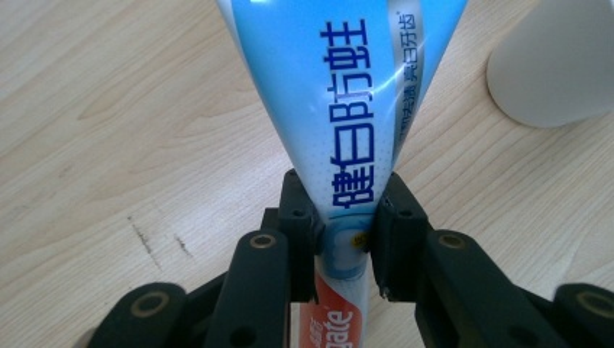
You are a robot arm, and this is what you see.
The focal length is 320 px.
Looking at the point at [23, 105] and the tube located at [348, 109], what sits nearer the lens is the tube located at [348, 109].
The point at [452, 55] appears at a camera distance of 0.216 m.
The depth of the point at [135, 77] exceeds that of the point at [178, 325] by 0.169 m.
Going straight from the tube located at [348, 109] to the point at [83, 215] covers 0.223 m.
